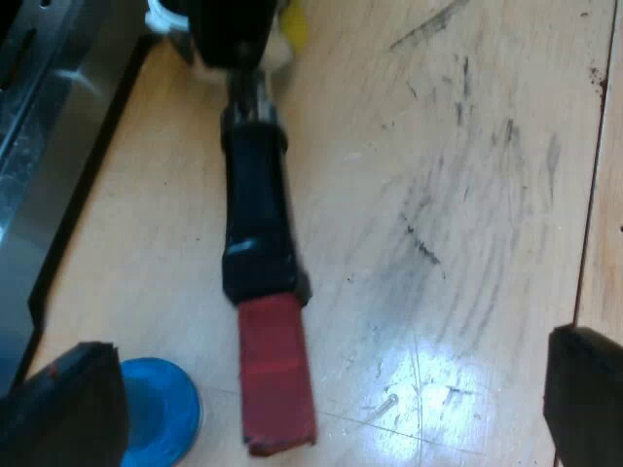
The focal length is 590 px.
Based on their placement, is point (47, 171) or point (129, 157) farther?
point (129, 157)

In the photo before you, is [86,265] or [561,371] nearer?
[561,371]

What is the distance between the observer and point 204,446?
0.26m

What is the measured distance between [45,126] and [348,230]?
148mm

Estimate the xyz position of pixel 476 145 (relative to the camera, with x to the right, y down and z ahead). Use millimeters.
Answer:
(81, -53, 305)

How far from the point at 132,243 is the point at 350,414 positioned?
139mm

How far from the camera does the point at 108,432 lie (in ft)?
0.37

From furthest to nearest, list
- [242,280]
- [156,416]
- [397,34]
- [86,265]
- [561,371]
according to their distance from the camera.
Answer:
[397,34] → [86,265] → [156,416] → [242,280] → [561,371]

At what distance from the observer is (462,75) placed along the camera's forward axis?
1.052 ft

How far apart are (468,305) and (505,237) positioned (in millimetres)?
39

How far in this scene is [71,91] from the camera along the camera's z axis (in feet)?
0.91

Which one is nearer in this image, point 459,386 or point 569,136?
point 459,386

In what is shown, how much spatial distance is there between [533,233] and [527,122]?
62 mm

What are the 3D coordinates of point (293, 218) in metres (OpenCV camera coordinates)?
(-0.013, -0.015, 0.299)

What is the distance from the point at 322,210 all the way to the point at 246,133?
9.1 cm

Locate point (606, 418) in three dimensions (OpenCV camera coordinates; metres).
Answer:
(0.047, 0.028, 0.097)

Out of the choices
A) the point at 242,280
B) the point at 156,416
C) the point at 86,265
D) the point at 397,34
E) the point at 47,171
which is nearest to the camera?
the point at 242,280

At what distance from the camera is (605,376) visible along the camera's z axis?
3.79 inches

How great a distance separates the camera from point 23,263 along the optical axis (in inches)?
10.36

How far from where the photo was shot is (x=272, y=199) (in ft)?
0.67

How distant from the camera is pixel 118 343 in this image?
283 mm

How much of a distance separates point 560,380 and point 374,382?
15.8cm

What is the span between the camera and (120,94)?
32.9cm
